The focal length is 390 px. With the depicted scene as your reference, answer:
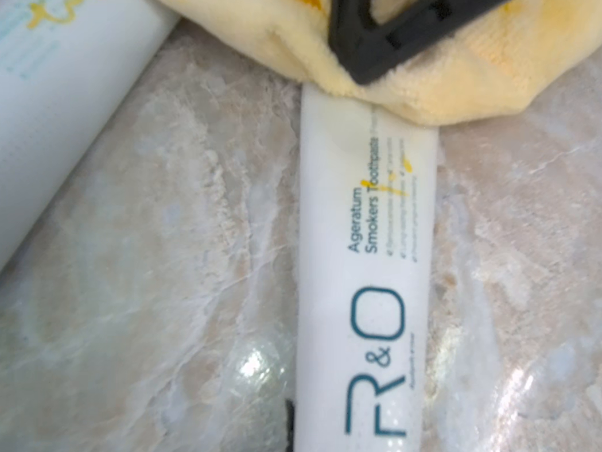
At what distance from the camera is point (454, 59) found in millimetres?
103

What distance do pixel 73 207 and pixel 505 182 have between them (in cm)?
13.2

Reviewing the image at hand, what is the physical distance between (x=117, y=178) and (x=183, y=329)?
0.154 ft

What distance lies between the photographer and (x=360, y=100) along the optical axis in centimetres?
10.8

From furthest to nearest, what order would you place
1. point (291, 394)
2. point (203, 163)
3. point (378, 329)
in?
point (203, 163)
point (291, 394)
point (378, 329)

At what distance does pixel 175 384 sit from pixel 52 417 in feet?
0.10

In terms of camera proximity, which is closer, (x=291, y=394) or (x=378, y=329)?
(x=378, y=329)

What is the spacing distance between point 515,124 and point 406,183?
6.1cm

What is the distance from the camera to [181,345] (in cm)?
10.8

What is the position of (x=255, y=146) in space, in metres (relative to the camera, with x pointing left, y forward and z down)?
(0.013, 0.127, -0.023)

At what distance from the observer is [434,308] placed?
0.11m

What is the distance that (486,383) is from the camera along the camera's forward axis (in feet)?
0.33

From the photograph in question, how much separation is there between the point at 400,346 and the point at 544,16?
99 mm

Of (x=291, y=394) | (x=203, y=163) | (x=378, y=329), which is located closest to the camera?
(x=378, y=329)

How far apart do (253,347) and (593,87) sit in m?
0.15

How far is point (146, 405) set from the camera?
0.339 feet

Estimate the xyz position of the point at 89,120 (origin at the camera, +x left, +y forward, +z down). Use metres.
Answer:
(0.054, 0.113, -0.025)

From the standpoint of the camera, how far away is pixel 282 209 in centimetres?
12.0

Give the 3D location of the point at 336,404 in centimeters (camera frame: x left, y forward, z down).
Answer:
(-0.7, 7.5, 3.4)

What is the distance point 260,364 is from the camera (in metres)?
0.10

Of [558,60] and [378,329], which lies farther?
[558,60]

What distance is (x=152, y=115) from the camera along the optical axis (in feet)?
0.43

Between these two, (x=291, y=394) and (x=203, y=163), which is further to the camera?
(x=203, y=163)
